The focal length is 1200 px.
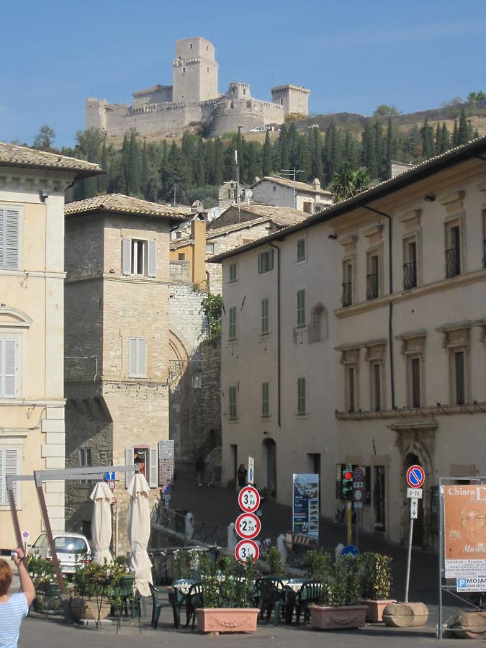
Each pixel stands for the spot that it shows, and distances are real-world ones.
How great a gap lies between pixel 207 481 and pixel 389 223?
19.3m

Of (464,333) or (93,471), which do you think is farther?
(464,333)

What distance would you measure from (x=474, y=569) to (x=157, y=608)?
5.42 metres

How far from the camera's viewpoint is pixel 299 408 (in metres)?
44.4

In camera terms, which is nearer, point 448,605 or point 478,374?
point 448,605

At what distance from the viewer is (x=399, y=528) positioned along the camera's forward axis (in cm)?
3662

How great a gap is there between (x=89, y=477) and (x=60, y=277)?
11151 millimetres

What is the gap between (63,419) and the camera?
34719mm

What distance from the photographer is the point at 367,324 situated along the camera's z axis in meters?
39.4

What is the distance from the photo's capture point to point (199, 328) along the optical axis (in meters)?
60.8

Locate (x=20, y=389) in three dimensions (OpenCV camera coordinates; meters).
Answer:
(-6.42, 1.88, 34.66)

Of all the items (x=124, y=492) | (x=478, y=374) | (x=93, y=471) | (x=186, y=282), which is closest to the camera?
(x=93, y=471)

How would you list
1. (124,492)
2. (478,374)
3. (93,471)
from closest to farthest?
1. (93,471)
2. (478,374)
3. (124,492)

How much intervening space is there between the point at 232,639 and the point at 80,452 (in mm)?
26617

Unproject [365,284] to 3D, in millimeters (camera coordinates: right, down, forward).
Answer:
(4049, -1322, 39750)

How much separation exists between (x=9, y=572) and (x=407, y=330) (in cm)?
2802

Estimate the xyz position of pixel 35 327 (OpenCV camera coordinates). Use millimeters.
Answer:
(-6035, 94, 34969)

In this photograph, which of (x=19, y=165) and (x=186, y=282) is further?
(x=186, y=282)

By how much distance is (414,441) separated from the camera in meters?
35.8

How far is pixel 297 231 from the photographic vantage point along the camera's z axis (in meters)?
45.0

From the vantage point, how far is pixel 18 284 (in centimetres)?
3491

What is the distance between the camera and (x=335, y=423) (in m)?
41.6

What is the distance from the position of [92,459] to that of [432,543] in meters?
14.6
